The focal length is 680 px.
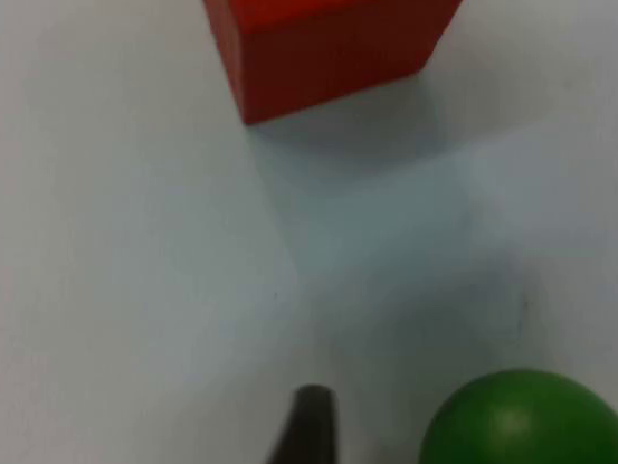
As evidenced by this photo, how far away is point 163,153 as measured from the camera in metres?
0.154

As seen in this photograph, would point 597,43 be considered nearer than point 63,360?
No

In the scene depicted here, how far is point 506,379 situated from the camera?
0.124m

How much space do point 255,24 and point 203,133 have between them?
0.043m

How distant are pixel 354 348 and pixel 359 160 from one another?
0.043 m

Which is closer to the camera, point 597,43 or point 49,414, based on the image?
point 49,414

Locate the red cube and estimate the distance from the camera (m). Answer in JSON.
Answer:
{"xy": [325, 24], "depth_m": 0.123}

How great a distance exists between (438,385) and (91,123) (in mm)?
97

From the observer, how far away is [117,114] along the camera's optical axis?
6.07 inches

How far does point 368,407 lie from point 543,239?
2.21 inches

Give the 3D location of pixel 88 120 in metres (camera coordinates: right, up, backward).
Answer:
(-0.049, 0.025, -0.153)

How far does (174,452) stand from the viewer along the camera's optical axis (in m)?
0.143

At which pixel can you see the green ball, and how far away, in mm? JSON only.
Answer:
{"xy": [532, 437], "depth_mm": 113}

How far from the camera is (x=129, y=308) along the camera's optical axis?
147 millimetres

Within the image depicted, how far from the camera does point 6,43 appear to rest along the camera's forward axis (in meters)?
0.154

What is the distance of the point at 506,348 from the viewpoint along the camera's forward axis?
0.153 meters

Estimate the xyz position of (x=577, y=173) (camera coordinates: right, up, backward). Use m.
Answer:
(0.063, 0.014, -0.162)

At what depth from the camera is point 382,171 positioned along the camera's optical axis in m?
0.158
